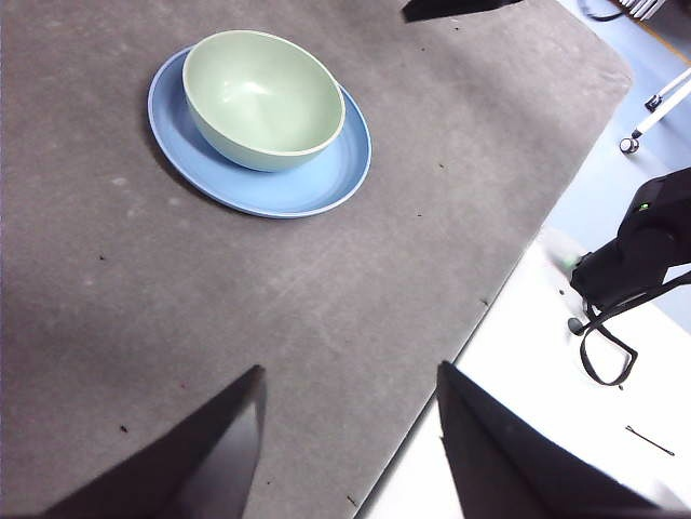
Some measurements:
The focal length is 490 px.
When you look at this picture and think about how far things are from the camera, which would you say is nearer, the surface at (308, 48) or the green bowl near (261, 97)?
The green bowl near (261, 97).
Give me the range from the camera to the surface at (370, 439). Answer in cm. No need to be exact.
37 cm.
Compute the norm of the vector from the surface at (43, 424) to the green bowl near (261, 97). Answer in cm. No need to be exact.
33 cm.
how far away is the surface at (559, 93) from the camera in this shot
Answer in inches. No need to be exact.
28 in.
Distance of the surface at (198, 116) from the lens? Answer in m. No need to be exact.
0.39 m.
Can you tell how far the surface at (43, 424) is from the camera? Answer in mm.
296 mm.
